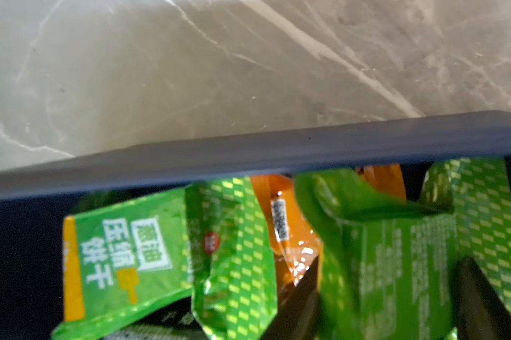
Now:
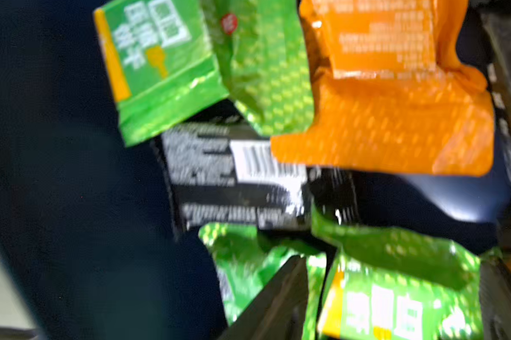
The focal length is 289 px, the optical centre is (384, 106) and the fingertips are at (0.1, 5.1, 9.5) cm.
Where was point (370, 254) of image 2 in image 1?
out of view
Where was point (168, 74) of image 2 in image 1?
[139, 300]
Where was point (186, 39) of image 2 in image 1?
[166, 267]
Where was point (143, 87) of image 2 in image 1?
[104, 310]
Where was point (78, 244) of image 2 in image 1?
out of view
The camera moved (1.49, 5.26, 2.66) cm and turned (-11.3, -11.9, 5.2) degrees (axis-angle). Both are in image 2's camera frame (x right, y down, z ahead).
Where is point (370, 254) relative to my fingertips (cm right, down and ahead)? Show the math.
Same point in image 1: out of view, so can't triangulate
Depth by eye ≈ 9.9 cm
Right of the camera ≈ -0.5 cm
Down from the camera ≈ 4.7 cm
From the fingertips = (right, down, depth) − fingertips = (-0.5, 4.7, 9.9) − (0.1, 5.1, 9.5) = (-0.6, -0.4, 0.4) cm
Would the fingertips close on that exact spot? yes
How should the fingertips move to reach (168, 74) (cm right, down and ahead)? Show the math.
Same point in image 1: (139, 300)
Lens distortion: small, but non-square pixels can throw off triangulation
Depth by eye ≈ 9.1 cm
Right of the camera = (x − centre x) × depth / focal length = (168 − 384) × 9.1 / 289 = -6.8 cm
Down from the camera = (y − centre y) × depth / focal length = (74 − 106) × 9.1 / 289 = -1.0 cm
From the fingertips = (right, down, depth) − fingertips = (-6.8, -1.0, 9.1) − (0.1, 5.1, 9.5) = (-6.9, -6.1, -0.4) cm
Would the fingertips close on that exact spot? no
